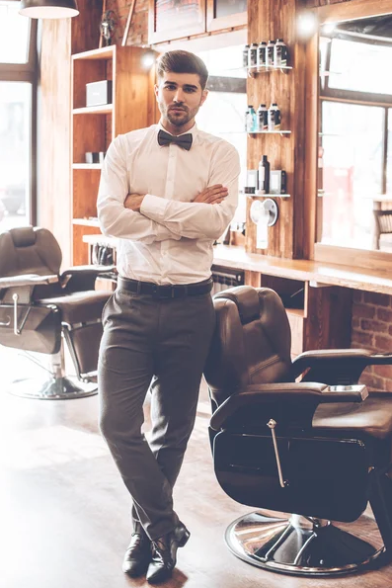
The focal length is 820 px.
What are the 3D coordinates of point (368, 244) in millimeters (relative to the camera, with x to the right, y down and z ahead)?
(993, -284, 4704)

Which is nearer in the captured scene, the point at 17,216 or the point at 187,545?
the point at 187,545

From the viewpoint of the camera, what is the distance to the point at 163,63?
2.76 m

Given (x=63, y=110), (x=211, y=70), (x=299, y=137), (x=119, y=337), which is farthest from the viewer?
(x=63, y=110)

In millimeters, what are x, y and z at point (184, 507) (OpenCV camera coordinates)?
(-50, 894, 3432)

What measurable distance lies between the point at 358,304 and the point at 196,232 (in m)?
2.27

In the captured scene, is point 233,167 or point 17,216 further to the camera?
point 17,216

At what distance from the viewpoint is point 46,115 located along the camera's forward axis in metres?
7.57

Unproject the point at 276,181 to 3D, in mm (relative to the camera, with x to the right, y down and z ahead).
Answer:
(507, -705, 5125)

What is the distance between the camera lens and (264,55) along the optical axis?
5089 millimetres

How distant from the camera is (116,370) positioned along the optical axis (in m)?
2.75

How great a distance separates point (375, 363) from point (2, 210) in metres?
5.34

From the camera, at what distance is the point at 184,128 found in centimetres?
285

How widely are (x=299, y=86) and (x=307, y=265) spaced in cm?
112

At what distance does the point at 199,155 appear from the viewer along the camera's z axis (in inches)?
113

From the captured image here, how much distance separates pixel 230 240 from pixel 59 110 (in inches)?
94.2

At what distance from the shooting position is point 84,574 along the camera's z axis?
2.82m

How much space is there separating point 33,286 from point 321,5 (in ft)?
7.95

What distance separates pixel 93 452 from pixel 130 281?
159 centimetres

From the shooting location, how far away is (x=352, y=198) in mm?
4774

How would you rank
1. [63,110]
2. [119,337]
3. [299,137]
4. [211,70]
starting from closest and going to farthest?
[119,337]
[299,137]
[211,70]
[63,110]

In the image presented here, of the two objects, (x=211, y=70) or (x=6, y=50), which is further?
(x=6, y=50)

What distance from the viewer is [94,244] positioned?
6.61 metres
